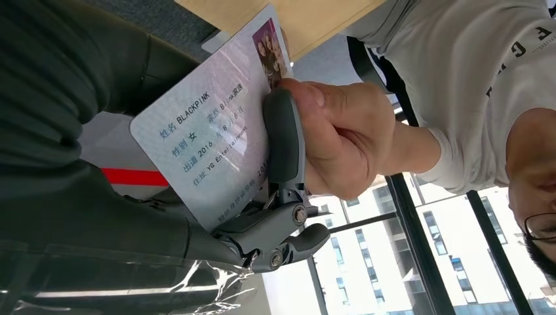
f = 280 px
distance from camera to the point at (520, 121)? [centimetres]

58.5

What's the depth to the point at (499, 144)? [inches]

24.4

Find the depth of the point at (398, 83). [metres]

1.020

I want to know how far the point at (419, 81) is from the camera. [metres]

0.768

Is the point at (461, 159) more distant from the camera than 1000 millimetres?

No

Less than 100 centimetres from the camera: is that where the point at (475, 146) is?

Yes

